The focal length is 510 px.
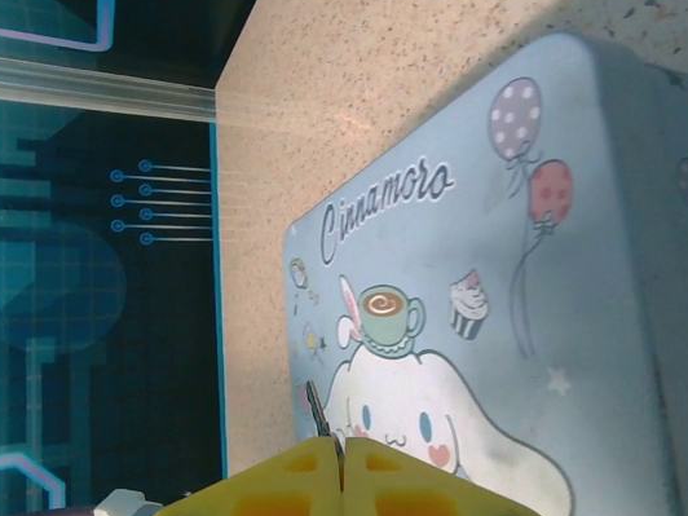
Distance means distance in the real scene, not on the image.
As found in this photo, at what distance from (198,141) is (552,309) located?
76.7cm

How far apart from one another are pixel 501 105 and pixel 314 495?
8.9 centimetres

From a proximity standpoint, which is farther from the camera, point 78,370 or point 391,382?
point 78,370

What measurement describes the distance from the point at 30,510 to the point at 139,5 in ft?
2.079

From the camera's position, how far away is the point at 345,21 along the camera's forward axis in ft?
1.167

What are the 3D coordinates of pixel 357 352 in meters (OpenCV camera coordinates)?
(0.005, 0.033, 0.174)

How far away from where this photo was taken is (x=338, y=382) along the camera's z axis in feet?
0.616

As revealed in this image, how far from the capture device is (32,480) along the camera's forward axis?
62.8cm

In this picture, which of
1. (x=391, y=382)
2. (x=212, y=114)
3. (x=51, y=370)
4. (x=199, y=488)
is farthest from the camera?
(x=212, y=114)

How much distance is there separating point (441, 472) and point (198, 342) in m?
0.717

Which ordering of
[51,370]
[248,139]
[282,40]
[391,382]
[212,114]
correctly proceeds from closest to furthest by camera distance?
[391,382], [282,40], [248,139], [51,370], [212,114]

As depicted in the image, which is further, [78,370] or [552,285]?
[78,370]

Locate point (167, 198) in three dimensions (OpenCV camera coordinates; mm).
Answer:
(-265, -89, 759)

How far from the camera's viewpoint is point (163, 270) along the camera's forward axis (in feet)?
2.432

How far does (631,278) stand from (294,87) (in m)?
0.400

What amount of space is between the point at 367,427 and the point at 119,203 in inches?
26.20

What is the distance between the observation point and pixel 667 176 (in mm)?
93

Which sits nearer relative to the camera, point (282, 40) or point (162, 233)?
point (282, 40)

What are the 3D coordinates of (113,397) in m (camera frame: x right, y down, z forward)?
(-0.319, 0.193, 0.684)

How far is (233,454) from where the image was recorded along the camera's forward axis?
633 mm

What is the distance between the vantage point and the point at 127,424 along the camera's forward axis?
0.686 meters

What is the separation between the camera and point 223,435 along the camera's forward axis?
73.7cm

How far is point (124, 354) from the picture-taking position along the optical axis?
0.699m
